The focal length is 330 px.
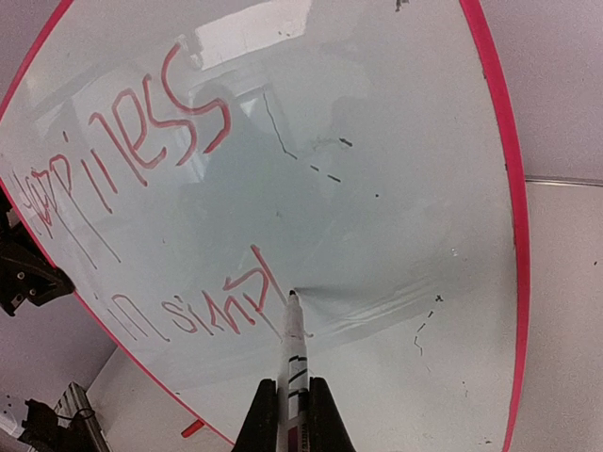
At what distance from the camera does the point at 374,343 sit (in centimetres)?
15.4

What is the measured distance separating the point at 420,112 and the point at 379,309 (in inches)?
3.45

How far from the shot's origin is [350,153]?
10.6 cm

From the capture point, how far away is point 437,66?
8.2 cm

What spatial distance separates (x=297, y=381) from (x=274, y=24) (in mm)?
109

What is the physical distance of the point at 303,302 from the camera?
150 mm

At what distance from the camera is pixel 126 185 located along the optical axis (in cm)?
14.0

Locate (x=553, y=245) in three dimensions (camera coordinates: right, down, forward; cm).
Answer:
(33.5, 2.4, 32.6)

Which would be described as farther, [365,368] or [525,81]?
[525,81]

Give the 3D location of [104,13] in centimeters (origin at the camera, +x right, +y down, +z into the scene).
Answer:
(-7.6, -8.5, 9.4)

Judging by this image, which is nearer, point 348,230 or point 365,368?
point 348,230

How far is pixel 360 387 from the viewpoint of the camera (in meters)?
0.180

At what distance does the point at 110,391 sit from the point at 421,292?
2.300ft

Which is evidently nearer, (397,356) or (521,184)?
(521,184)

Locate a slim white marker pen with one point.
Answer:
(294, 353)

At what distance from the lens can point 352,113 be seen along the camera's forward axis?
0.098 metres

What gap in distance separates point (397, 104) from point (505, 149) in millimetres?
39

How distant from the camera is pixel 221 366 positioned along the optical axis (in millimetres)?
208
